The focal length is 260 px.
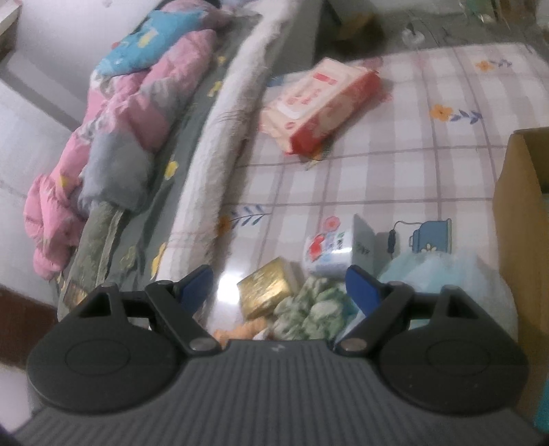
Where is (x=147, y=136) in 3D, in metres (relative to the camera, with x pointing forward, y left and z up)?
(0.605, 0.352, 0.199)

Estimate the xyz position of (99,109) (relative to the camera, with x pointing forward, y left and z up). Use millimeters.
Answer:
(1038, 952, 540)

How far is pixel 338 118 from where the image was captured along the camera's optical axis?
35.2 centimetres

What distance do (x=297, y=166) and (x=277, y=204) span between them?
6.7 centimetres

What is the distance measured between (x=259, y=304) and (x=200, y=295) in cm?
19.2

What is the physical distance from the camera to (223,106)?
47.9 cm

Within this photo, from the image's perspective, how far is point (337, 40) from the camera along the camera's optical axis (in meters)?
1.019

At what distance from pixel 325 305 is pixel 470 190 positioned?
0.671 ft

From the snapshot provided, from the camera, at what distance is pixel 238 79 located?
524 mm

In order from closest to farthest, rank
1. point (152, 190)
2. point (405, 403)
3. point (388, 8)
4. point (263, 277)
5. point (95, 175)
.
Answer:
point (405, 403) < point (263, 277) < point (95, 175) < point (152, 190) < point (388, 8)

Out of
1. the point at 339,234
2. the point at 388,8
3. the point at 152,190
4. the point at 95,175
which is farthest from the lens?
the point at 388,8

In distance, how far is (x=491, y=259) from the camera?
0.187 metres

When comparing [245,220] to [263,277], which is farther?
[245,220]

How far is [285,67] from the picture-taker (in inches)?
24.24

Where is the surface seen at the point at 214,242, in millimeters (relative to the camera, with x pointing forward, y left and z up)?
(376, 95, -48)

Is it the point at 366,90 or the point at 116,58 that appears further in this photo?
the point at 116,58

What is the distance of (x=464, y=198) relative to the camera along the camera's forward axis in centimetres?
22.8

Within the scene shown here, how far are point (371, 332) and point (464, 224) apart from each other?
0.767 feet

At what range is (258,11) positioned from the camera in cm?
82.1

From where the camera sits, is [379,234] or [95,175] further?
[95,175]

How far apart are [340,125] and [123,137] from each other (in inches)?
19.39

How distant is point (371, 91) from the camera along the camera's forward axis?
1.138 ft

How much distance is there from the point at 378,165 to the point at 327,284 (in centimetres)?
16.4
